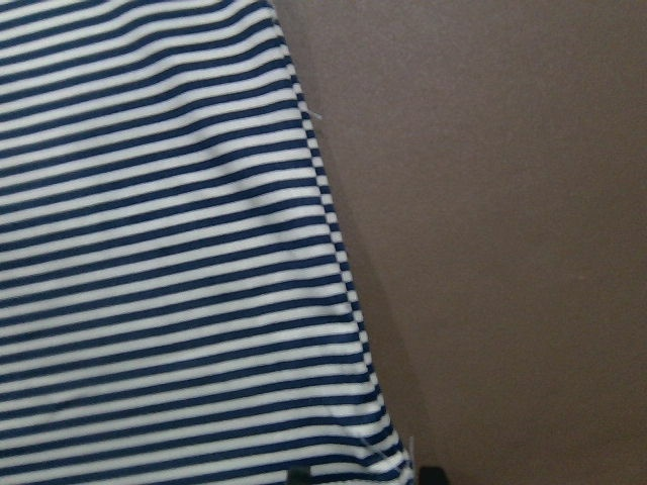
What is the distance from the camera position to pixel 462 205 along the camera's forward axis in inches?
5.85

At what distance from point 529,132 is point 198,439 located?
0.144 metres

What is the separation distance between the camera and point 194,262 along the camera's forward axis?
0.152m

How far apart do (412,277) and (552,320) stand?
0.147ft

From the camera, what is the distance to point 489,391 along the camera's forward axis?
146 mm

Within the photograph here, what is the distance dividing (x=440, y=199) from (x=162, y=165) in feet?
0.300

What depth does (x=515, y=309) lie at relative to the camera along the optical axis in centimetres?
14.6

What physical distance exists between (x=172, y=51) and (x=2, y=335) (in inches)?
4.37

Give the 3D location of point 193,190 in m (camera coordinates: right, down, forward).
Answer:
(-0.043, -0.017, 0.153)

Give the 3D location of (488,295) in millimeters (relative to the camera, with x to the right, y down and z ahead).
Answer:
(51, 17, 147)

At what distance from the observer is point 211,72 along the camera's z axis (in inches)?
6.04

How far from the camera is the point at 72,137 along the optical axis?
0.514ft

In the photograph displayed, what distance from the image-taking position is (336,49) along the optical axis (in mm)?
154

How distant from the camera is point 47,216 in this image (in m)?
0.156

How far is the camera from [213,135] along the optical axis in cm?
15.1

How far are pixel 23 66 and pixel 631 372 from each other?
222mm

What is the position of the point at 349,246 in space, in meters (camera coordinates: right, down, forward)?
(0.008, 0.002, 0.151)

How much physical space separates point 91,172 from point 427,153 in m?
0.111
